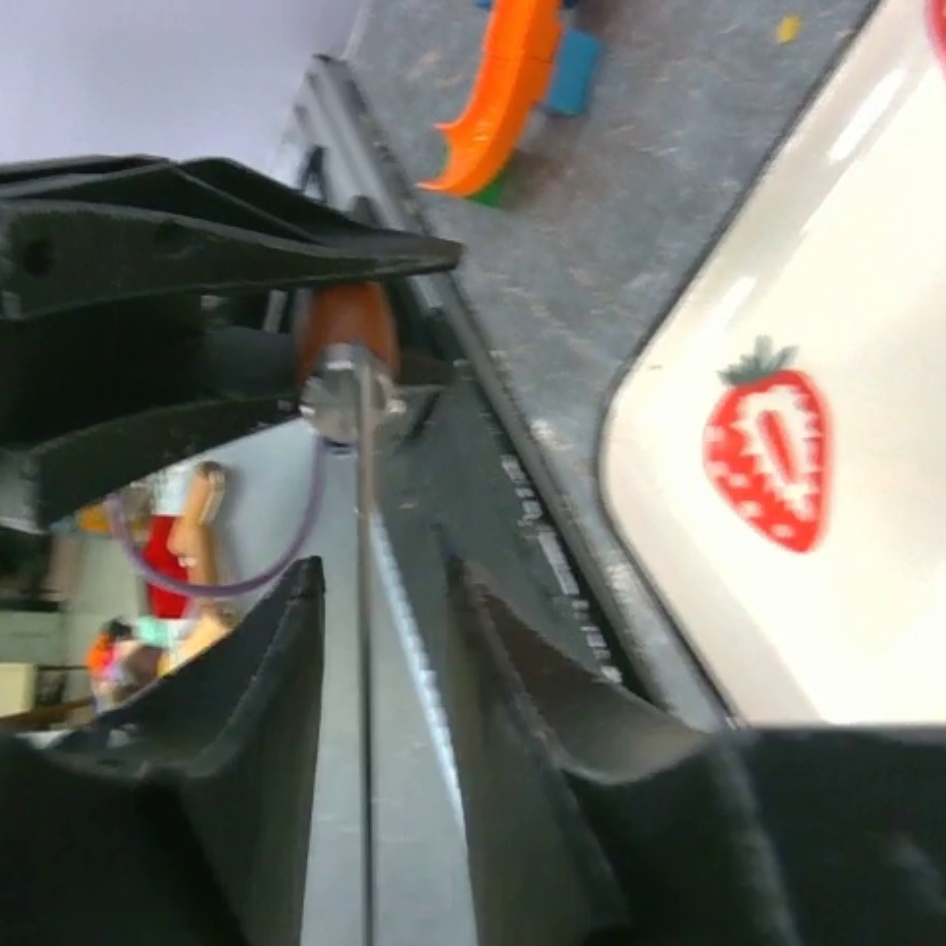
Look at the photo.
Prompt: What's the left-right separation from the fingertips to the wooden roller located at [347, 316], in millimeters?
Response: 10 to the left

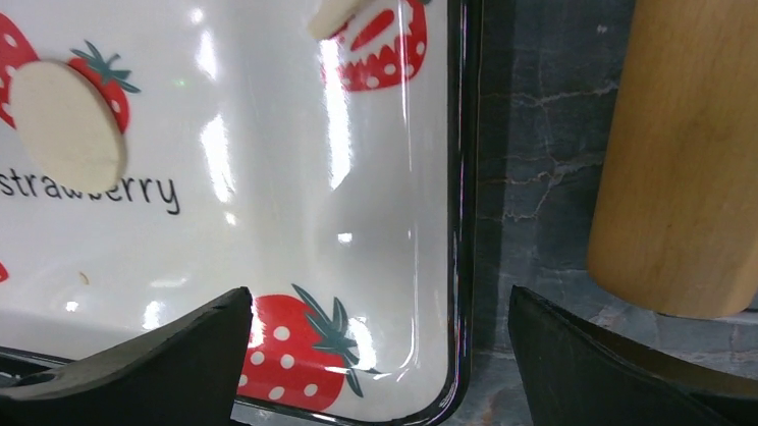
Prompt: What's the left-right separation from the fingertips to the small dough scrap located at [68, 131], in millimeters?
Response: 131 to the left

